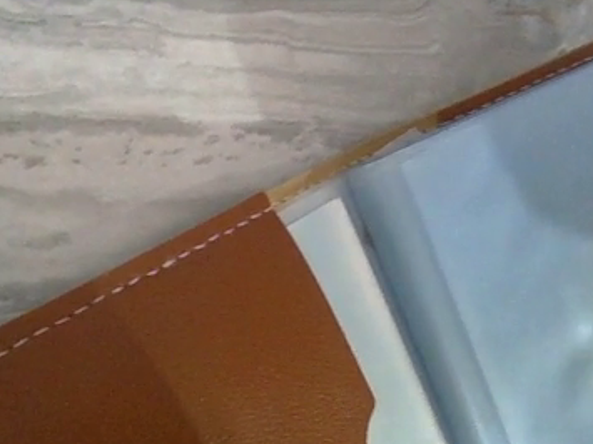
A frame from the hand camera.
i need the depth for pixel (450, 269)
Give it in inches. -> 4.7 in
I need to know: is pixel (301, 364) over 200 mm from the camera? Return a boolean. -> false
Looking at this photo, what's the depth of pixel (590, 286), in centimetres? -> 13.1 cm
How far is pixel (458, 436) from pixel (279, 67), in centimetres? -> 7.7 cm
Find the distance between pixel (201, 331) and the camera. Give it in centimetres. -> 9.7 cm
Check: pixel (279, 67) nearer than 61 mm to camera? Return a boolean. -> false
